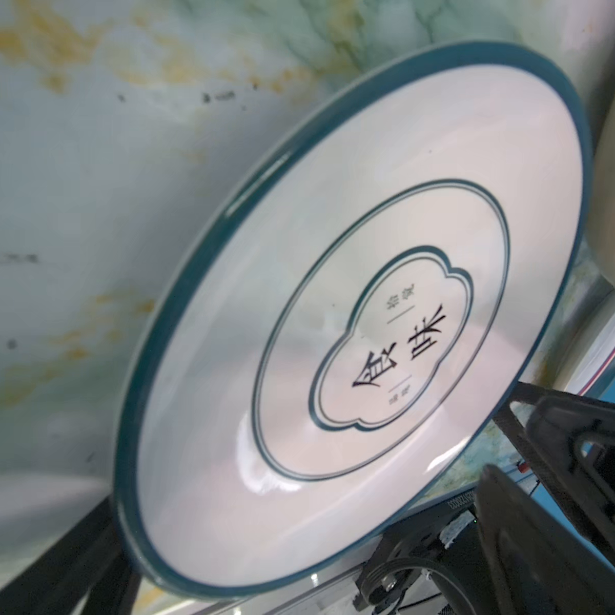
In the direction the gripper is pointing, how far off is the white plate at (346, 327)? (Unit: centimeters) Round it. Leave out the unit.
3
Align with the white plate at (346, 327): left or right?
right
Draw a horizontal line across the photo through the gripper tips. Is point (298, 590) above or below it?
below
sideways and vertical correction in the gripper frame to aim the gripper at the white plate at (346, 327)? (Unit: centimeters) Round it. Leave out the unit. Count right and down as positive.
1, -3
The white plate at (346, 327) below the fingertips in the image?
no
